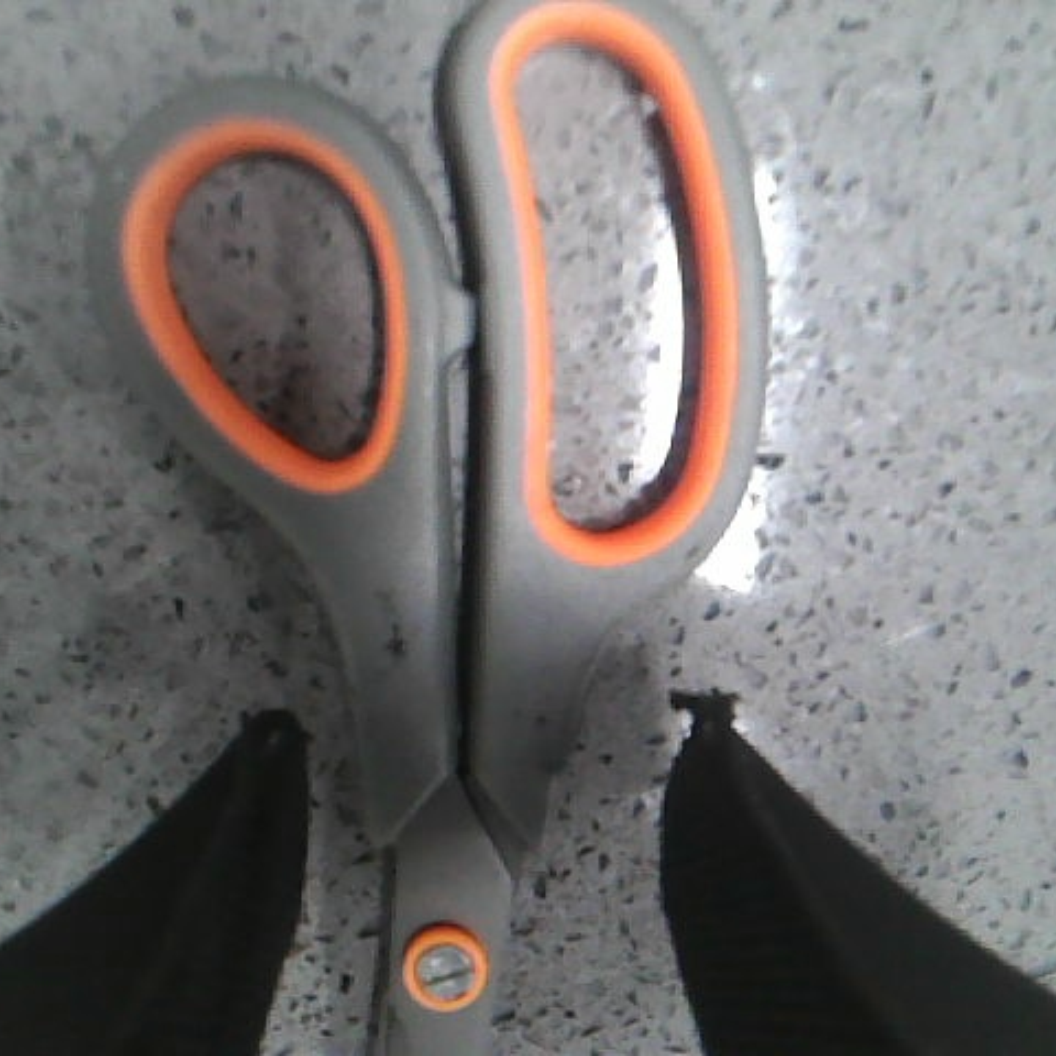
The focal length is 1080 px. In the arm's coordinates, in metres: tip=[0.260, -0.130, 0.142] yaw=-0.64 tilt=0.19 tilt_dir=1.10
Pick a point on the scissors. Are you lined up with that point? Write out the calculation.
Scissors: at (401, 562)
Going straight down, the gripper lands at: (492, 735)
Error right in the image ≈ -0.011 m
Error up in the image ≈ 0.021 m
Image right, in the arm's axes = (cos(yaw), sin(yaw)) = (cos(-0.64), sin(-0.64)) = (0.802, -0.597)
Image up, in the arm's axes = (-sin(yaw), cos(yaw)) = (0.597, 0.802)
Move = error right × image right + error up × image up = -0.011 × (0.802, -0.597) + 0.021 × (0.597, 0.802) = (0.004, 0.023) m
Target = tip + move = (0.260, -0.130) + (0.004, 0.023) = (0.264, -0.107) m
Distance to move = √(0.004² + 0.023²) = 0.023 m
Lined up (within 0.02 m)? 0.023 ≥ 0.02, so no
